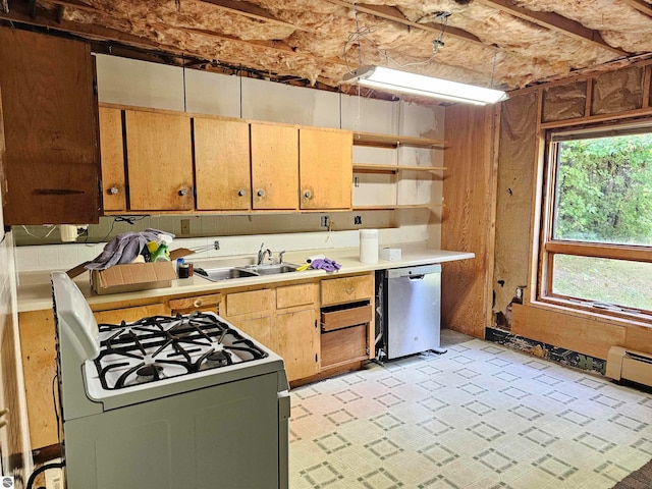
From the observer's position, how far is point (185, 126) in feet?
9.60

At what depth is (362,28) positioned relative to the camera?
2586 millimetres

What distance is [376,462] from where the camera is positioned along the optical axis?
2316 mm

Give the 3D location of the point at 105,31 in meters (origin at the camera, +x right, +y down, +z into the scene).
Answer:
(-1.38, -1.33, 2.62)

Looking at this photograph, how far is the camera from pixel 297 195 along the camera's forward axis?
345cm

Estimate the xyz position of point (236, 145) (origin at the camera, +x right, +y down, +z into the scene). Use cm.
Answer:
(-67, -74, 314)

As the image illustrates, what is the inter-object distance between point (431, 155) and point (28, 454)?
4230 mm

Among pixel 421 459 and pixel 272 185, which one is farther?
pixel 272 185

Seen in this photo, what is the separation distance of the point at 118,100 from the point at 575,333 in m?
4.09

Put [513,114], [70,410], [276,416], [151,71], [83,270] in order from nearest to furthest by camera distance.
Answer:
[70,410] < [276,416] < [83,270] < [151,71] < [513,114]

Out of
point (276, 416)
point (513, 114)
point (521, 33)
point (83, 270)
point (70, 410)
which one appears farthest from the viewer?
point (513, 114)

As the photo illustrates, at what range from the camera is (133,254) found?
2328mm

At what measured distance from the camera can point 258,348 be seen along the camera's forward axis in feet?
4.37

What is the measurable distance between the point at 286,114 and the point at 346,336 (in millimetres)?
1992

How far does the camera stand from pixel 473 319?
4422 millimetres

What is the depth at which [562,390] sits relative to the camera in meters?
3.17

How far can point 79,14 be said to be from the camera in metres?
2.40

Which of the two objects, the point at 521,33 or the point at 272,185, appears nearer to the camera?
the point at 521,33

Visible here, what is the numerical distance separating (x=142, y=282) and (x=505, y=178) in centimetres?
341

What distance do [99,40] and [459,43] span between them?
96.3 inches

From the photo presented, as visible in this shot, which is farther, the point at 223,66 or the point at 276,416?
the point at 223,66

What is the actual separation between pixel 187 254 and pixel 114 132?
35.9 inches

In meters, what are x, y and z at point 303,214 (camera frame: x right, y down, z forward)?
(-0.21, -0.28, 3.90)
